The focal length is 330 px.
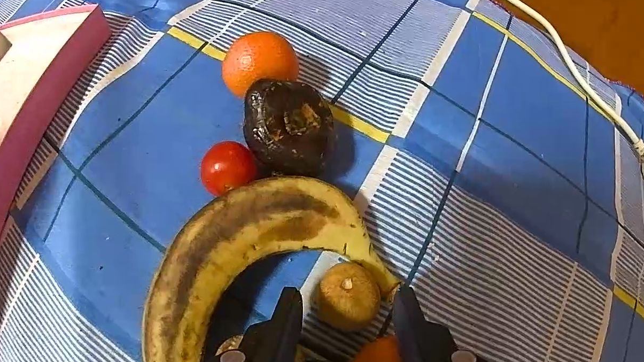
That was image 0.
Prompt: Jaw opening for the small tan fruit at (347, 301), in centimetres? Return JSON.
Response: {"estimate_cm": 2.7}

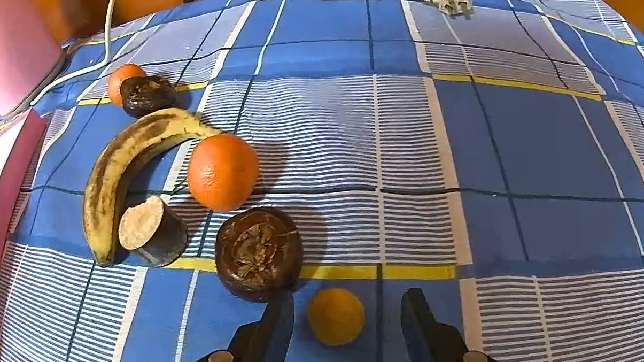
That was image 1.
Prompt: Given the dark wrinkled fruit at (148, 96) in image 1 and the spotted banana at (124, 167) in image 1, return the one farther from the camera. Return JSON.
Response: {"estimate": "dark wrinkled fruit"}

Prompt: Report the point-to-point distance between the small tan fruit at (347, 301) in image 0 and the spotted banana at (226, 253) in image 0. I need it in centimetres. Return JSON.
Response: {"estimate_cm": 5.0}

